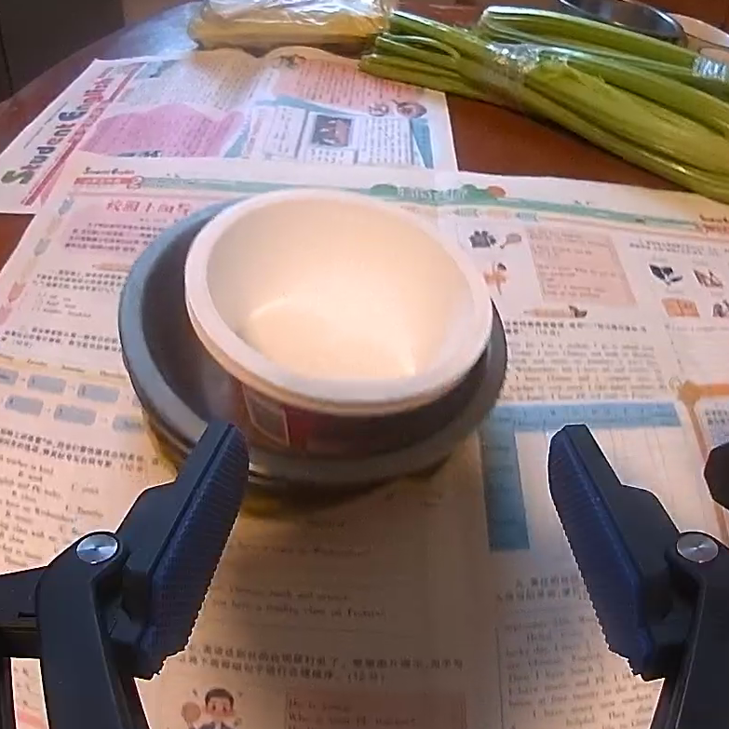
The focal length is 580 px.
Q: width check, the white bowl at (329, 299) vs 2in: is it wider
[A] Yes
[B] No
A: A
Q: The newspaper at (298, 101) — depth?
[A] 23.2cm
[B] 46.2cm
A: B
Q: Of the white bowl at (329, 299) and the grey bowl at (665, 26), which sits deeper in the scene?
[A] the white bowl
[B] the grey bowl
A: B
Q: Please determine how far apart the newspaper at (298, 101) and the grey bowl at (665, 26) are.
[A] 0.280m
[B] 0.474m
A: B
